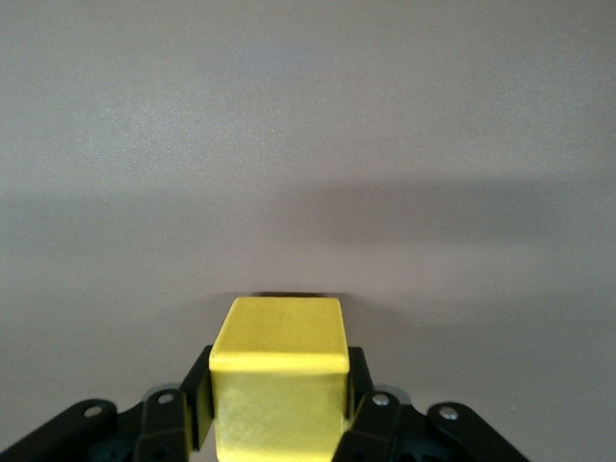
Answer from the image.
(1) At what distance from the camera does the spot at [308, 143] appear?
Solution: ~174 mm
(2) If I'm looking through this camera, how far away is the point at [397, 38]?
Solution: ~163 mm
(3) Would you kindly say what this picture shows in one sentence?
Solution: A black two-fingered gripper is positioned around a yellow block in front of a plain grey surface with soft shadows.
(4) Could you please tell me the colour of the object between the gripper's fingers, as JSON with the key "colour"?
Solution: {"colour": "yellow"}
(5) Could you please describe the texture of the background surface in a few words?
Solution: Smooth with a fine, grainy sheen
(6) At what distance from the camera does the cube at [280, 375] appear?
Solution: ~130 mm
